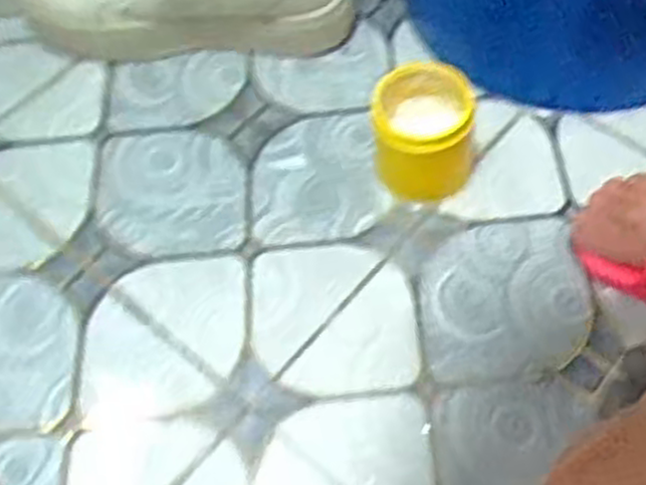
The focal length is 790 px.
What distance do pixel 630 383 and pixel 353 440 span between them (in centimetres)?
16.3

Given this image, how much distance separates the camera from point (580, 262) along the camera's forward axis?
478 mm

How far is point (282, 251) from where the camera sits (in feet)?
1.72

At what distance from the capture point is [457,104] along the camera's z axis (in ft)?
1.73

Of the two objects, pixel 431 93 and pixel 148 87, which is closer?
pixel 431 93

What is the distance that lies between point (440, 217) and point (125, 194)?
8.67 inches

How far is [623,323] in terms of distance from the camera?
0.47m

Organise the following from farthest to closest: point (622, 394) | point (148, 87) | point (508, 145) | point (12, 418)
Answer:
point (148, 87) → point (508, 145) → point (12, 418) → point (622, 394)

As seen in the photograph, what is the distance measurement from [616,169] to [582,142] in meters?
0.03

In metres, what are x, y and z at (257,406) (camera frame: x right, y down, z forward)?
(-0.038, 0.096, 0.473)

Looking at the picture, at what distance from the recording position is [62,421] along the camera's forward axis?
48.8 cm

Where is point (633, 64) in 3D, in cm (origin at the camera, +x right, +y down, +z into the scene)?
(21.2, -12.2, 52.4)

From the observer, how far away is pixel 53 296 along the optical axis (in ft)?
1.72

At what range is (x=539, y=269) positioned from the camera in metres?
0.49

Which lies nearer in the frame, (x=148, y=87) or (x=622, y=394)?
(x=622, y=394)

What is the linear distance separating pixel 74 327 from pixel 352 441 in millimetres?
194

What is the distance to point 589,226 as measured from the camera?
0.48 metres

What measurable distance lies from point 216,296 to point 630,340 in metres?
0.26

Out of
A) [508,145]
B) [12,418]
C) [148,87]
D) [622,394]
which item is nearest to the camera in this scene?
[622,394]

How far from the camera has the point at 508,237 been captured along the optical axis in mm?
511

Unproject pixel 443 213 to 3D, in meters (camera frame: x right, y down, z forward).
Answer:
(0.081, -0.019, 0.524)

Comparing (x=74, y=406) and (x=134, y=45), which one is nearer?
(x=74, y=406)

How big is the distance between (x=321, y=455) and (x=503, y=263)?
0.17 m
